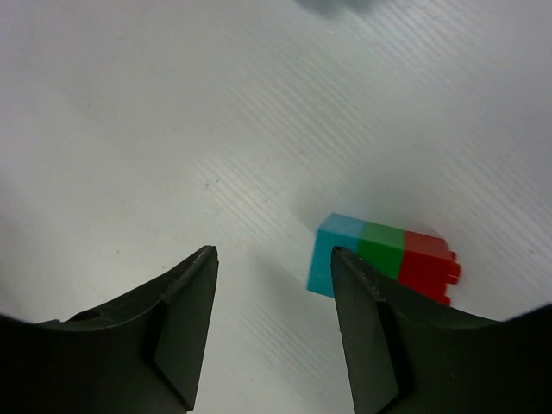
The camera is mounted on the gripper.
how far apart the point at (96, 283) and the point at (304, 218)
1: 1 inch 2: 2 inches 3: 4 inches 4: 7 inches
4
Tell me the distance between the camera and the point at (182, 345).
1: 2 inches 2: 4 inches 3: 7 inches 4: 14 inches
2
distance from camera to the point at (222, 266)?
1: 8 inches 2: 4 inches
1
